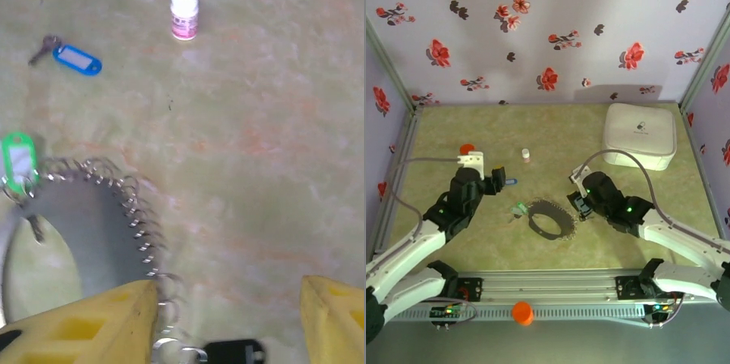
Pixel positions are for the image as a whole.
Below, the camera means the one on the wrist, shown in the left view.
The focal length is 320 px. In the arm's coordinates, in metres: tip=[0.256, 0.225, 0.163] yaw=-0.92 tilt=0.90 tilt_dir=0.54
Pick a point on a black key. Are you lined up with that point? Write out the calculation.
Black key: pixel (233, 352)
Going straight down, the gripper lands at: (202, 314)
Offset right in the image: about 0.023 m
Offset up in the image: about -0.025 m
Image right, in the arm's axes = (cos(yaw), sin(yaw)) = (cos(-0.92), sin(-0.92)) = (0.606, -0.796)
Image up, in the arm's axes = (-sin(yaw), cos(yaw)) = (0.796, 0.606)
Move = offset right * image right + offset up * image up = 0.023 * (0.606, -0.796) + (-0.025) * (0.796, 0.606) = (-0.006, -0.033) m
Goal = tip + move = (0.256, 0.225) + (-0.006, -0.033) = (0.250, 0.192) m
Length of the move = sqrt((-0.006)^2 + (-0.033)^2) = 0.034 m
Lined up (within 0.02 m)? 0.034 >= 0.02, so no
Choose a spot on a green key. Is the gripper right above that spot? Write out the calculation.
Green key: pixel (16, 160)
Going straight down, the gripper lands at: (202, 314)
Offset right in the image: about -0.149 m
Offset up in the image: about 0.112 m
Image right, in the arm's axes = (cos(yaw), sin(yaw)) = (cos(-0.92), sin(-0.92)) = (0.606, -0.796)
Image up, in the arm's axes = (-sin(yaw), cos(yaw)) = (0.796, 0.606)
Move = offset right * image right + offset up * image up = -0.149 * (0.606, -0.796) + 0.112 * (0.796, 0.606) = (-0.001, 0.186) m
Goal = tip + move = (0.256, 0.225) + (-0.001, 0.186) = (0.255, 0.411) m
Length of the move = sqrt((-0.001)^2 + 0.186^2) = 0.186 m
Lined up (within 0.02 m)? 0.186 >= 0.02, so no
